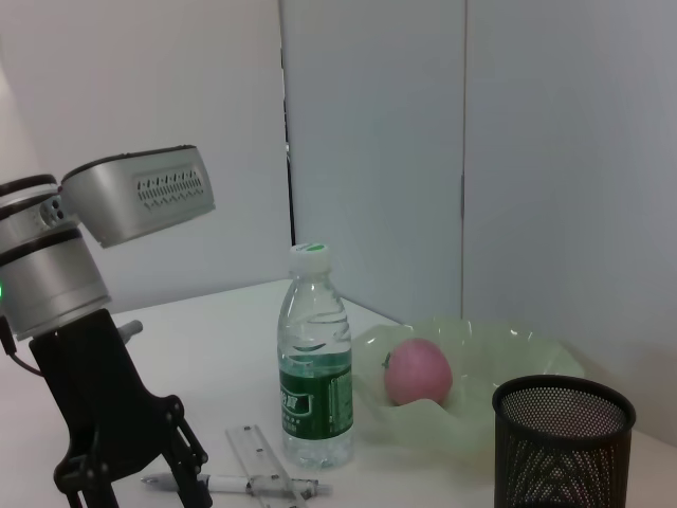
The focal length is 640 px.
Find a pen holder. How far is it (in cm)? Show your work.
Pixel: (574, 465)
Edges: (496, 441), (629, 441)
Apparent size = 629 - 496 = 133 px
True size: about 7.5 cm
Distance from the camera = focal length * true size / apparent size = 640 * 7.5 / 133 = 36.1 cm
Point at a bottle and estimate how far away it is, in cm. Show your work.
Pixel: (313, 330)
Edges: (311, 243), (317, 469)
Apparent size = sqrt((317 - 311)^2 + (469 - 243)^2) = 226 px
True size: about 18.3 cm
Distance from the camera = focal length * true size / apparent size = 640 * 18.3 / 226 = 51.8 cm
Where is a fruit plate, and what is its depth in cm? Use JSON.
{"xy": [488, 355], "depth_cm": 66.0}
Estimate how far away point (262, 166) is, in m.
0.996
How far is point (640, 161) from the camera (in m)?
0.515
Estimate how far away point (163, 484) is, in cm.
50.2
